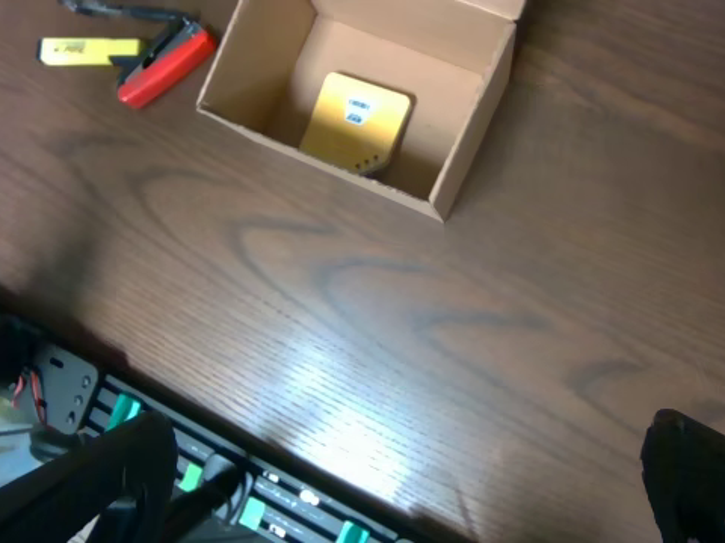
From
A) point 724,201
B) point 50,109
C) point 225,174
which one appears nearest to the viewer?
point 724,201

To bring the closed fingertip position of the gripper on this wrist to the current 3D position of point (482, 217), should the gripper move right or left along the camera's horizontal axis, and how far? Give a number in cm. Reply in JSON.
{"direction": "right", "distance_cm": 9.5}

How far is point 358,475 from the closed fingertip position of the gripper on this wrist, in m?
0.37

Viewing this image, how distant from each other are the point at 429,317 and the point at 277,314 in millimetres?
139

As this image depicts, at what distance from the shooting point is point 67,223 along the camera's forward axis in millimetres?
510

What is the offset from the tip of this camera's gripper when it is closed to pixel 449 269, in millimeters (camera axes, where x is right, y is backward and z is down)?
(67, -322, -36)

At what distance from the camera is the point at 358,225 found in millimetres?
437

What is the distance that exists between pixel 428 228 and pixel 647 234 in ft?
0.59

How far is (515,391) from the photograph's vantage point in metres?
0.40

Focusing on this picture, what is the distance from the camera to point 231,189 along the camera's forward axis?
0.47 m

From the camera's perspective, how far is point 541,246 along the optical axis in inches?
15.70

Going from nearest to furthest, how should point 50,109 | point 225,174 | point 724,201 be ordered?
point 724,201, point 225,174, point 50,109

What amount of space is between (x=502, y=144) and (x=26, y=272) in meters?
0.48

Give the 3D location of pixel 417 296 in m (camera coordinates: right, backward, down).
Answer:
(0.048, -0.423, 0.022)

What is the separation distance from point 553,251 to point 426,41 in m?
0.21

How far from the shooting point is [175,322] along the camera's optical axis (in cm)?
47.8

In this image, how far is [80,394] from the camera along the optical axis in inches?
18.41

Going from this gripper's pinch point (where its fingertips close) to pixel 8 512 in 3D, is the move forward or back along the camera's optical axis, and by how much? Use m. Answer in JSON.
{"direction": "back", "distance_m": 0.031}

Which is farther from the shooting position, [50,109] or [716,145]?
[50,109]

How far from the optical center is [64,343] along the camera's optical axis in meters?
0.49

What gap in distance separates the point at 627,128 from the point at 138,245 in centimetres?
45.5

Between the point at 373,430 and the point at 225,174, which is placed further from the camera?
the point at 225,174

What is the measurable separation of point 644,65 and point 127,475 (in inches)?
17.76

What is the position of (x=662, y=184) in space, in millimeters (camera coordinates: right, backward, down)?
(243, -377, -71)

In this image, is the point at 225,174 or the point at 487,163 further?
the point at 225,174

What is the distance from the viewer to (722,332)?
364 mm

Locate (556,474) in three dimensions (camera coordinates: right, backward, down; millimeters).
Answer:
(160, -392, 168)
